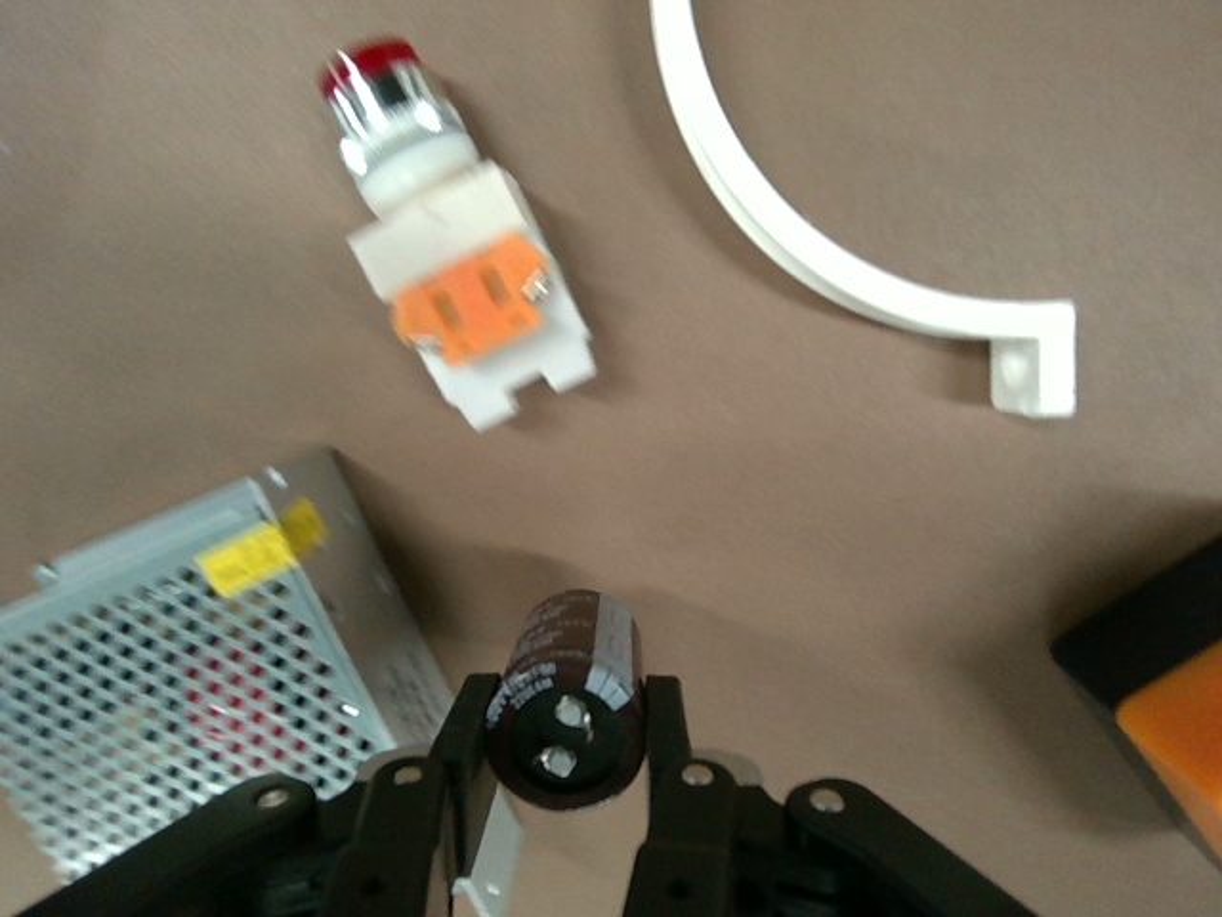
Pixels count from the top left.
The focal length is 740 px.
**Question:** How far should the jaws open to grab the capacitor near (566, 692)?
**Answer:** approximately 3cm

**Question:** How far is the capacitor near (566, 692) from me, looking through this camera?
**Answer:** approximately 14cm

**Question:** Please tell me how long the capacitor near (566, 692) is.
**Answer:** approximately 5cm

